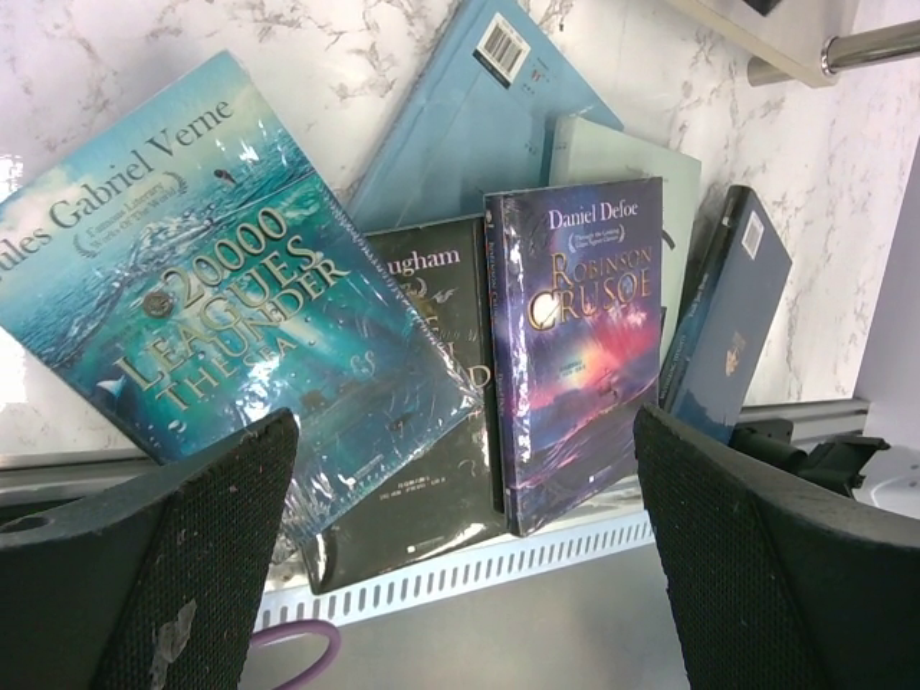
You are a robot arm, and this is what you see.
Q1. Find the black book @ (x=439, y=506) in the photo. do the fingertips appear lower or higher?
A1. higher

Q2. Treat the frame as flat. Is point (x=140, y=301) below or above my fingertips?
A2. above

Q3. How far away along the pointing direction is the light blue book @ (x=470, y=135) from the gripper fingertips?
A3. 24.7 centimeters

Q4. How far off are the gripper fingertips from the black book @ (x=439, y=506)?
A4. 23.2 centimeters

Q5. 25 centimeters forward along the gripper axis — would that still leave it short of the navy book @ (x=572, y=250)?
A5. nope

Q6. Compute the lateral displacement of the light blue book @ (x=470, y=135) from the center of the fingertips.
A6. 0.4 centimeters to the right

